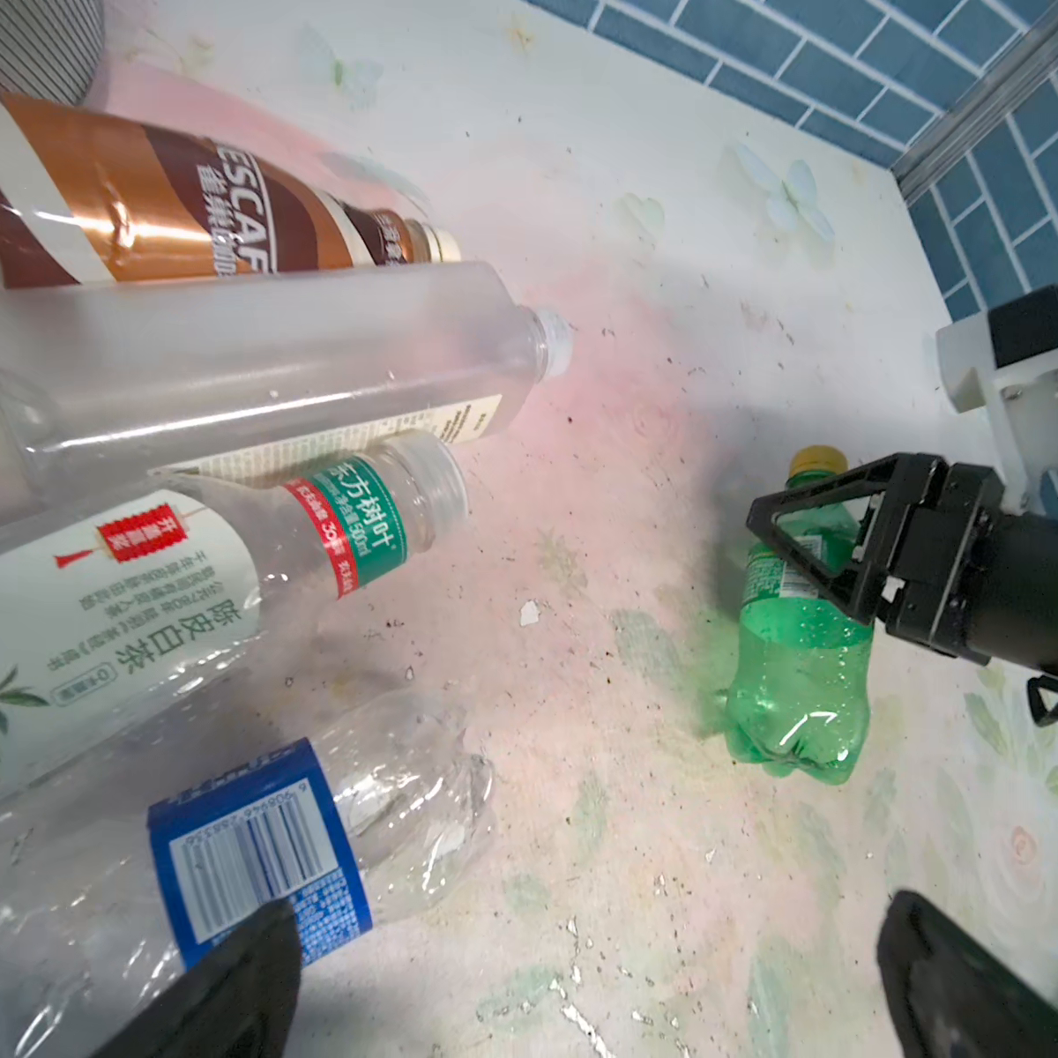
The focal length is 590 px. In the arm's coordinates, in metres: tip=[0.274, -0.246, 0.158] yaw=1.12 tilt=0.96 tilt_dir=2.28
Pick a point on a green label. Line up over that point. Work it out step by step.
Green label: pixel (354, 490)
Going straight down, the gripper lands at: (373, 874)
Error right in the picture ≈ -0.031 m
Error up in the picture ≈ 0.110 m
Picture right, in the arm's axes = (cos(yaw), sin(yaw)) = (cos(1.12), sin(1.12)) = (0.436, 0.900)
Picture up, in the arm's axes = (-sin(yaw), cos(yaw)) = (-0.900, 0.436)
Move = error right · picture right + error up · picture up = -0.031 · (0.436, 0.900) + 0.110 · (-0.900, 0.436) = (-0.113, 0.020) m
New position = tip + move = (0.274, -0.246) + (-0.113, 0.020) = (0.161, -0.226) m
Length of the move = √((-0.113)² + 0.020²) = 0.115 m
Lined up before moving (within 0.02 m)? 0.115 ≥ 0.02, so no
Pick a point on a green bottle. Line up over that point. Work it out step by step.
Green bottle: pixel (800, 681)
Going straight down, the gripper lands at: (373, 874)
Error right in the picture ≈ 0.165 m
Error up in the picture ≈ 0.071 m
Picture right, in the arm's axes = (cos(yaw), sin(yaw)) = (cos(1.12), sin(1.12)) = (0.436, 0.900)
Picture up, in the arm's axes = (-sin(yaw), cos(yaw)) = (-0.900, 0.436)
Move = error right · picture right + error up · picture up = 0.165 · (0.436, 0.900) + 0.071 · (-0.900, 0.436) = (0.008, 0.179) m
New position = tip + move = (0.274, -0.246) + (0.008, 0.179) = (0.282, -0.067) m
Length of the move = √(0.008² + 0.179²) = 0.179 m
Lined up before moving (within 0.02 m)? 0.179 ≥ 0.02, so no
